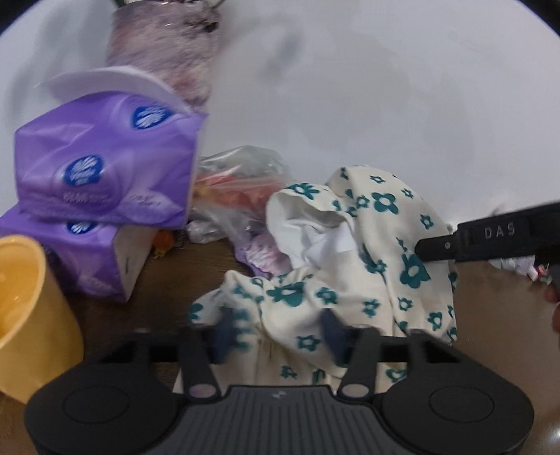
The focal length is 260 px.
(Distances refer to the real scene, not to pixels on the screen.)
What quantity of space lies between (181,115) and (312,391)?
151 mm

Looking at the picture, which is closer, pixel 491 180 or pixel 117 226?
pixel 117 226

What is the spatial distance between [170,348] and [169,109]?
13.0 cm

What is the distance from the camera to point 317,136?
35.4 centimetres

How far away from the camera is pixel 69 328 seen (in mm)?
118

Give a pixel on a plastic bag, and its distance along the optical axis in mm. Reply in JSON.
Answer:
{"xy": [238, 188], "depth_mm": 255}

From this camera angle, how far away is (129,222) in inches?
5.92

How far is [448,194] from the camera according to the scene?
406 mm

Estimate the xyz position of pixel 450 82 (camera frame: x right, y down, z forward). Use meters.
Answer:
(0.271, -0.270, 0.278)

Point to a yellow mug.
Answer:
[32, 315]

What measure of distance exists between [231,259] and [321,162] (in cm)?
23.1

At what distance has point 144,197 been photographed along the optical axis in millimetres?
147

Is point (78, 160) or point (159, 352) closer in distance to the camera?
point (159, 352)

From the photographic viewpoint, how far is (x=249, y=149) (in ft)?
0.95

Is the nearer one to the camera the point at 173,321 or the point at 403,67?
the point at 173,321

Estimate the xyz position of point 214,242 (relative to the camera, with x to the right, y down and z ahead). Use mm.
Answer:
(-64, -10, 250)

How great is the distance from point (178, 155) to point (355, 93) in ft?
0.97

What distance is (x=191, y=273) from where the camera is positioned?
0.21 meters

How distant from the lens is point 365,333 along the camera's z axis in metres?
0.09
